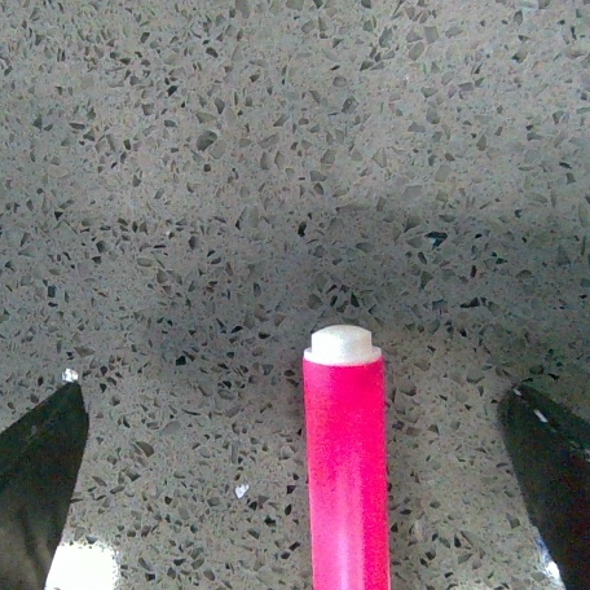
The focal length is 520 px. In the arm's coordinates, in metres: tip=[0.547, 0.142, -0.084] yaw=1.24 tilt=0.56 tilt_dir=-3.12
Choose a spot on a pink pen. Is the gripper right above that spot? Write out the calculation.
Pink pen: at (342, 360)
Where the gripper would land: (290, 390)
Offset right in the picture ≈ 0.011 m
Offset up in the picture ≈ 0.009 m
Picture right, in the arm's axes = (cos(yaw), sin(yaw)) = (cos(1.24), sin(1.24)) = (0.325, 0.946)
Picture up, in the arm's axes = (-sin(yaw), cos(yaw)) = (-0.946, 0.325)
Move = offset right × picture right + offset up × picture up = 0.011 × (0.325, 0.946) + 0.009 × (-0.946, 0.325) = (-0.005, 0.013) m
New position = tip + move = (0.547, 0.142) + (-0.005, 0.013) = (0.542, 0.155) m
Length of the move = √((-0.005)² + 0.013²) = 0.014 m
Lined up (within 0.02 m)? 0.014 < 0.02, so yes
